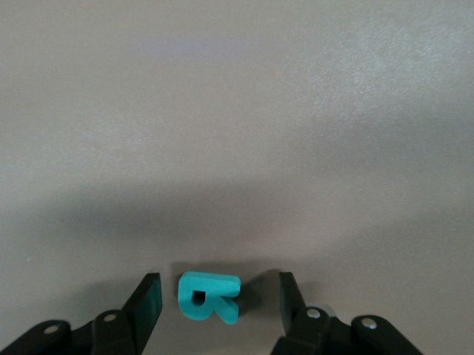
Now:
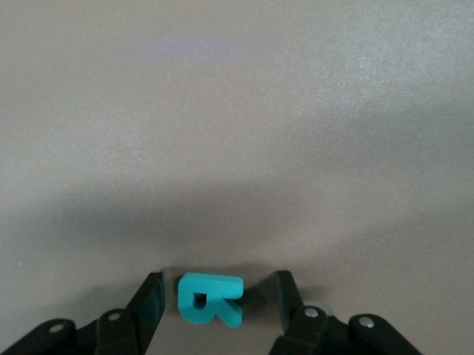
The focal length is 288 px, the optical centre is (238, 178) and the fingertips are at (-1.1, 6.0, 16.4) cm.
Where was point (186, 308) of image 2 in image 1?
[185, 304]
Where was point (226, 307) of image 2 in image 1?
[223, 304]
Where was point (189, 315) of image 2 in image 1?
[189, 311]
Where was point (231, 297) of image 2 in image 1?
[228, 295]
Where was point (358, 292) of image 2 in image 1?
[348, 292]
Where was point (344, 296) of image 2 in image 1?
[335, 295]
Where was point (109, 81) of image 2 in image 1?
[118, 88]
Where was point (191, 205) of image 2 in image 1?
[192, 208]
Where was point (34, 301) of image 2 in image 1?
[40, 295]
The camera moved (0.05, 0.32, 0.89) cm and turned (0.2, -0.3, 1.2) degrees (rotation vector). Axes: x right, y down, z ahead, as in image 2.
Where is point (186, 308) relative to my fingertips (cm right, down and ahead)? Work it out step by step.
Same point in image 1: (185, 304)
Lens distortion: small
Corrected for the turn = (185, 304) rotated by (-0.2, 0.3, -1.2) degrees = (189, 306)
Disparity in x = 189 - 186 = 3 px, too small to triangulate
Estimated depth ~ 14.9 cm
Right of the camera = (x - centre x) * depth / focal length = (186 - 238) * 14.9 / 288 = -2.7 cm
Down from the camera = (y - centre y) * depth / focal length = (308 - 178) * 14.9 / 288 = 6.7 cm
Offset = (right, down, depth) - fingertips = (-2.7, 6.7, 14.9) - (-1.1, 6.0, 16.4) = (-1.6, 0.7, -1.5) cm
Between the fingers? yes
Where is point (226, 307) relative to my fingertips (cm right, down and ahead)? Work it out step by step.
Same point in image 1: (223, 304)
Lens distortion: small
Corrected for the turn = (223, 304) rotated by (-0.2, 0.3, -1.2) degrees = (227, 305)
Disparity in y = 305 - 307 = -2 px, too small to triangulate
Estimated depth ~ 14.7 cm
Right of the camera = (x - centre x) * depth / focal length = (226 - 238) * 14.7 / 288 = -0.6 cm
Down from the camera = (y - centre y) * depth / focal length = (307 - 178) * 14.7 / 288 = 6.6 cm
Offset = (right, down, depth) - fingertips = (-0.6, 6.6, 14.7) - (-1.1, 6.0, 16.4) = (0.5, 0.6, -1.7) cm
Between the fingers? yes
